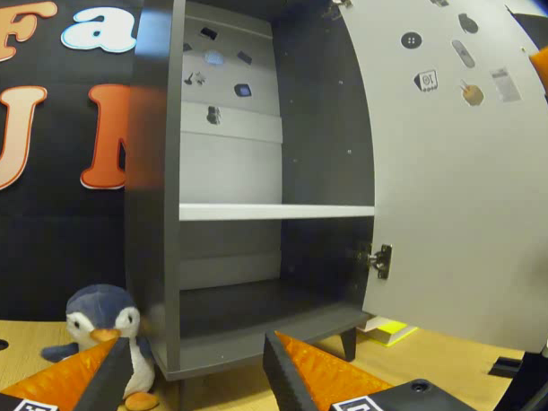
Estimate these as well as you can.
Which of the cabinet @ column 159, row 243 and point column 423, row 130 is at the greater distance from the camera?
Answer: point column 423, row 130
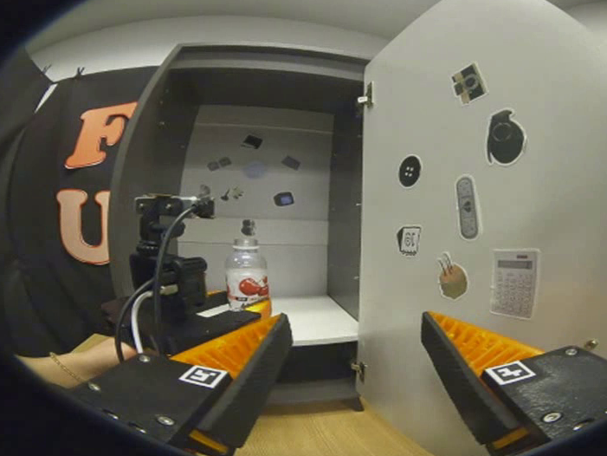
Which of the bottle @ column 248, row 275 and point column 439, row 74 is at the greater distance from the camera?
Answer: the bottle @ column 248, row 275
